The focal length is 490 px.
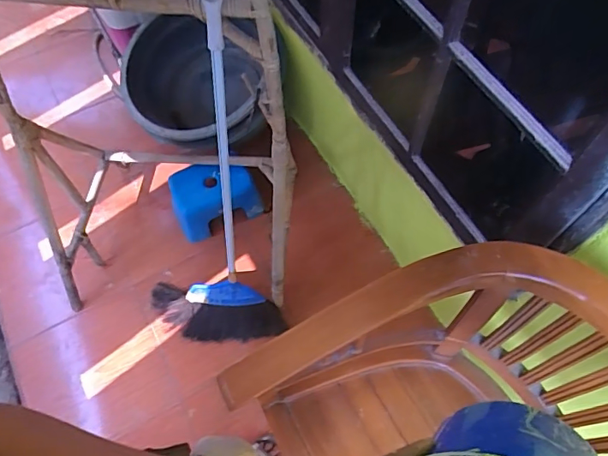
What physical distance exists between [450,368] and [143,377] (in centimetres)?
95.3

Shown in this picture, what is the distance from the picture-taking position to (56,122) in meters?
2.052

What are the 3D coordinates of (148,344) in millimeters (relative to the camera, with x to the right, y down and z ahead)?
(-490, 366, 1540)

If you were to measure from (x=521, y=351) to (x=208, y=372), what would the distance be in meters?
0.956

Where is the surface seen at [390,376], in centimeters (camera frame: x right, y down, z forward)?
(18.6, 32.1, 105.6)

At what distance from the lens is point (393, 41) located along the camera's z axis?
163.6cm

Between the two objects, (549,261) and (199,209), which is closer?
(549,261)

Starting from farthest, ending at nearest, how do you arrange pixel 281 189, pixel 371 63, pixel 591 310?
pixel 371 63
pixel 281 189
pixel 591 310

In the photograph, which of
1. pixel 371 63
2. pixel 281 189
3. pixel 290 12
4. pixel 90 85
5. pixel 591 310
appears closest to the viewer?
pixel 591 310

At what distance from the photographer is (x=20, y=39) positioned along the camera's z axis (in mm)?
2369

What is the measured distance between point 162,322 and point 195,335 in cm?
11.4

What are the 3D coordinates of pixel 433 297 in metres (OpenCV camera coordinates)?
(0.205, 0.109, 0.772)

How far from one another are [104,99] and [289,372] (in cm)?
172.5

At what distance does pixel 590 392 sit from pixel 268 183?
1110 millimetres

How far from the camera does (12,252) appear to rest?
173.9cm

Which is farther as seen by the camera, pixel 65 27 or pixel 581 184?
pixel 65 27

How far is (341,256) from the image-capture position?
1699 mm

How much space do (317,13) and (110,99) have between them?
1.098 meters

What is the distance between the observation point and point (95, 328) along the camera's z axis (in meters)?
1.586

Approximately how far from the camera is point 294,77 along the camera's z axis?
1.796 metres

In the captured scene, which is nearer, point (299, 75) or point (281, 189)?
point (281, 189)

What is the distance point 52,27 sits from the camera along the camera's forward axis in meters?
2.315

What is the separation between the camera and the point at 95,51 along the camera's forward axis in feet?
7.199
